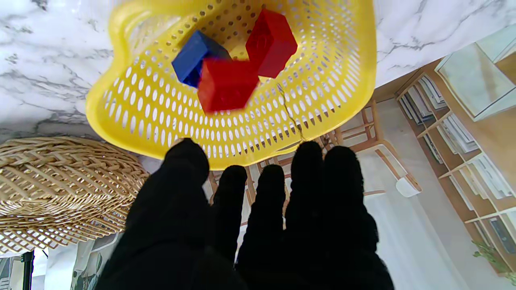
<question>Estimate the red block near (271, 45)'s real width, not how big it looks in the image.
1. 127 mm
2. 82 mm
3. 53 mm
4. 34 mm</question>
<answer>4</answer>
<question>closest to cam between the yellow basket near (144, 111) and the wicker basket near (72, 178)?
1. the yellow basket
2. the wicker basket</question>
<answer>1</answer>
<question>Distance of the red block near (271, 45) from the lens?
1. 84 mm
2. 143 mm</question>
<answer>2</answer>
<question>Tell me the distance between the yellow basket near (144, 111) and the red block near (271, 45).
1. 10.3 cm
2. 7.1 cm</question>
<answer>1</answer>
